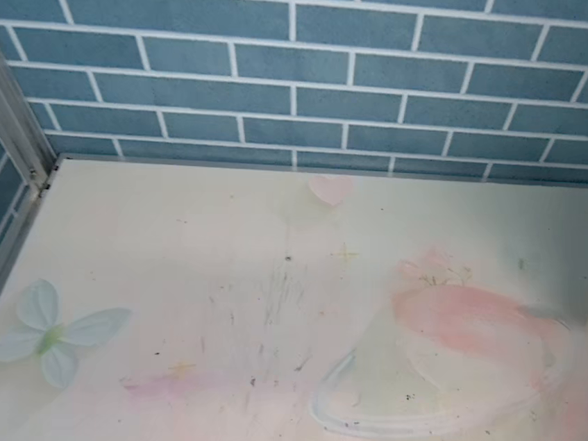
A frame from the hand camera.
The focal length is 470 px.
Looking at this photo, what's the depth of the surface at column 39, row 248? Close to 51.7 cm.
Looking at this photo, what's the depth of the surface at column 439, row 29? Close to 47.8 cm.
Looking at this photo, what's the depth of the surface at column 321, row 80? Close to 53.1 cm.
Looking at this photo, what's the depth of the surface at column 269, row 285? Close to 48.0 cm.
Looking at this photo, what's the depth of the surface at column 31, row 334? Close to 45.0 cm.
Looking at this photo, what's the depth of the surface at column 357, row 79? Close to 52.7 cm.
